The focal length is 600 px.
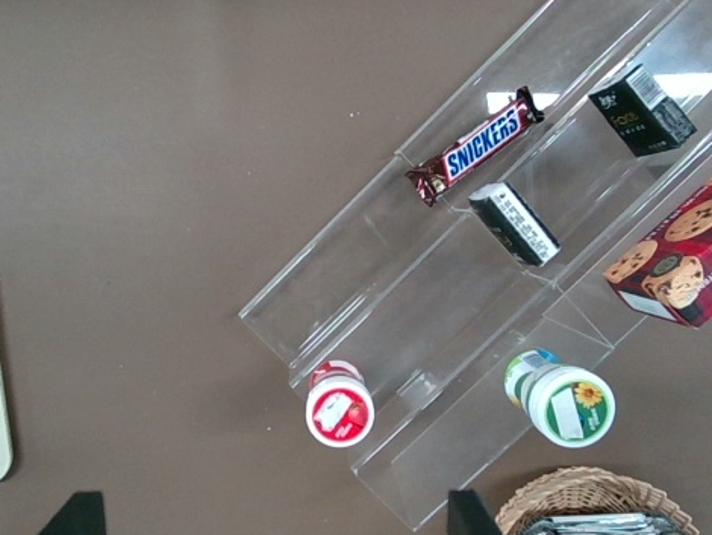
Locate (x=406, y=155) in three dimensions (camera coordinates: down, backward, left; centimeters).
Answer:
(-11.2, -61.2, -5.0)

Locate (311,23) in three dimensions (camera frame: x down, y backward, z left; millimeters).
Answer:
(-241, -603, 45)

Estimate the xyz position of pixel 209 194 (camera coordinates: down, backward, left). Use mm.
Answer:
(-74, -610, 150)

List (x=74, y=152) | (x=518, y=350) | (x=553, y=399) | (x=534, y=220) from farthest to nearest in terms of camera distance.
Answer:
(x=74, y=152) → (x=518, y=350) → (x=534, y=220) → (x=553, y=399)

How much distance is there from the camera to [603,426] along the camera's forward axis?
389 millimetres

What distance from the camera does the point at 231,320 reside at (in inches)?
24.35

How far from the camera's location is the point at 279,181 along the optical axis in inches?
24.12

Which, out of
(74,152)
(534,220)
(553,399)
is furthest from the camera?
(74,152)

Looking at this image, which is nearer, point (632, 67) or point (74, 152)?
point (632, 67)

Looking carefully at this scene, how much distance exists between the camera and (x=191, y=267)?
61.3 cm

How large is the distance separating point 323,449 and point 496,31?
459mm

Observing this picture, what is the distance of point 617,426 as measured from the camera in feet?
2.11

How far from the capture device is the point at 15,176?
601 mm

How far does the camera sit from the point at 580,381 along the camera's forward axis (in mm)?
387

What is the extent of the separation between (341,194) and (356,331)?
0.459 ft

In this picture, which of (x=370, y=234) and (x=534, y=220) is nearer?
(x=534, y=220)

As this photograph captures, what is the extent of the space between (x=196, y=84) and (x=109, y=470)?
41.4 centimetres

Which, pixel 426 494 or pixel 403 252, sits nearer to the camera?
pixel 426 494

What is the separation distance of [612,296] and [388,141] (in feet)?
0.84

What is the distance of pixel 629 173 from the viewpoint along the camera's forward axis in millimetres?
617

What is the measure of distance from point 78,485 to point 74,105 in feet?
1.30

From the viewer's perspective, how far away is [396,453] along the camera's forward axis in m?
0.61

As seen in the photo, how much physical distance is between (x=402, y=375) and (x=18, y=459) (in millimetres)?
419
